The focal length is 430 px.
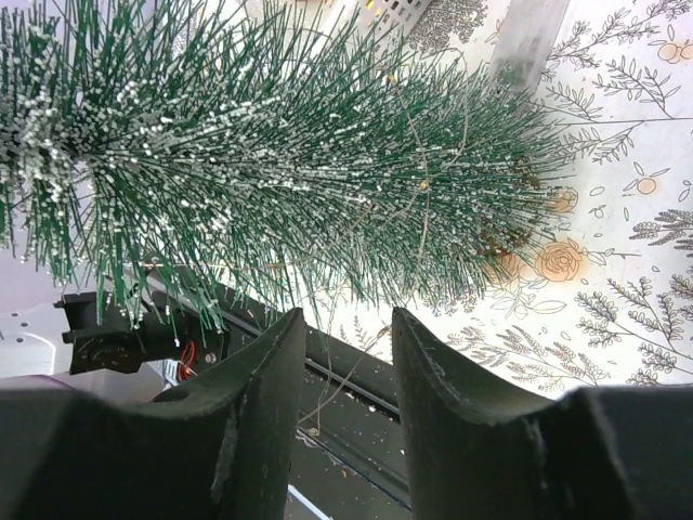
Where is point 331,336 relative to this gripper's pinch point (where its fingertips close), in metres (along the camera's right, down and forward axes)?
(-0.016, 0.049, 0.254)

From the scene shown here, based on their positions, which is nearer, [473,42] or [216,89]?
[216,89]

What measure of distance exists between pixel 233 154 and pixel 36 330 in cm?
40.0

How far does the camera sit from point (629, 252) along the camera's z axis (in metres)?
0.250

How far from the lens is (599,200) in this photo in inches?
10.29

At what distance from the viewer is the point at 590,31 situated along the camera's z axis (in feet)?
0.875

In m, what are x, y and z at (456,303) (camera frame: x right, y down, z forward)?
(0.080, 0.030, 0.322)

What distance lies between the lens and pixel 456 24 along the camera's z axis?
32.8 cm

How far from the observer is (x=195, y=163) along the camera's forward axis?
142 mm

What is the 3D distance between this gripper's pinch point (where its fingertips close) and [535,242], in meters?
0.189

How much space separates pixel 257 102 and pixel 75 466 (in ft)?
0.429

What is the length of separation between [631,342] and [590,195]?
0.303 feet

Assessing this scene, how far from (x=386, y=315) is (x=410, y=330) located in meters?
0.249

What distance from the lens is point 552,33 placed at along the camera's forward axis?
281mm

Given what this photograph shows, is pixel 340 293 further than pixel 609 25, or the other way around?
pixel 340 293

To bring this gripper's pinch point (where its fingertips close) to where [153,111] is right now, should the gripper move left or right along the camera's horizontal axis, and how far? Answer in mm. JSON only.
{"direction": "left", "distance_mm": 59}

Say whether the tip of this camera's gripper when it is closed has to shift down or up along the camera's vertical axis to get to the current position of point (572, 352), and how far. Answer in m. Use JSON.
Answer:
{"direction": "down", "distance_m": 0.037}

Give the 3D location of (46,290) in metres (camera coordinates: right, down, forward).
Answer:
(-0.517, 0.045, 0.712)

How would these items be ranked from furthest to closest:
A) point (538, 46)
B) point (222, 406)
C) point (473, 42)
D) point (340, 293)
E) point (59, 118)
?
point (340, 293) > point (473, 42) > point (538, 46) > point (59, 118) > point (222, 406)

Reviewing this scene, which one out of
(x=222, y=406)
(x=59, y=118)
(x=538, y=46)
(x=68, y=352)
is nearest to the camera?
(x=222, y=406)

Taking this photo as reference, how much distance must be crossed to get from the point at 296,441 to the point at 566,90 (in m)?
0.381

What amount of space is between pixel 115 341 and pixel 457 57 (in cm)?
44.3

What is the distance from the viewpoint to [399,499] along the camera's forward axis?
0.346 meters

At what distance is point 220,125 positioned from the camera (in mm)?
140

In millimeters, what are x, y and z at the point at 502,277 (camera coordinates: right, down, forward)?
(107, 9, 299)

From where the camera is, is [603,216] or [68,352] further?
[68,352]

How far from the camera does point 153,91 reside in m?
0.128
